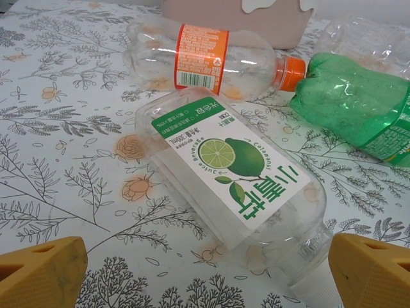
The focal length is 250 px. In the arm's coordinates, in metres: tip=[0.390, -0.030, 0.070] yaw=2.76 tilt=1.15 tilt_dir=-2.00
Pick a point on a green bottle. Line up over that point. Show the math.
Green bottle: pixel (358, 103)
Spot straight below the gripper: (195, 290)
Gap right in the picture: about 0.124 m
Gap up in the picture: about 0.124 m
Picture right, in the arm's axes = (cos(yaw), sin(yaw)) = (cos(2.76), sin(2.76)) = (-0.928, 0.372)
Picture up, in the arm's axes = (-sin(yaw), cos(yaw)) = (-0.372, -0.928)
Move = gap right * picture right + gap up * picture up = 0.124 * (-0.928, 0.372) + 0.124 * (-0.372, -0.928) = (-0.161, -0.069) m
Target = tip + move = (0.390, -0.030) + (-0.161, -0.069) = (0.229, -0.099) m
Distance to move = sqrt((-0.161)^2 + (-0.069)^2) = 0.175 m
Lined up before the move (within 0.02 m)? 0.175 >= 0.02, so no
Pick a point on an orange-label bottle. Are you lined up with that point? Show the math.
Orange-label bottle: pixel (205, 58)
Spot straight below the gripper: (195, 290)
Gap right in the picture: about 0.002 m
Gap up in the picture: about 0.160 m
Picture right, in the arm's axes = (cos(yaw), sin(yaw)) = (cos(2.76), sin(2.76)) = (-0.928, 0.372)
Picture up, in the arm's axes = (-sin(yaw), cos(yaw)) = (-0.372, -0.928)
Move = gap right * picture right + gap up * picture up = 0.002 * (-0.928, 0.372) + 0.160 * (-0.372, -0.928) = (-0.061, -0.148) m
Target = tip + move = (0.390, -0.030) + (-0.061, -0.148) = (0.329, -0.178) m
Distance to move = sqrt((-0.061)^2 + (-0.148)^2) = 0.160 m
Lined up (within 0.02 m)? 0.160 >= 0.02, so no
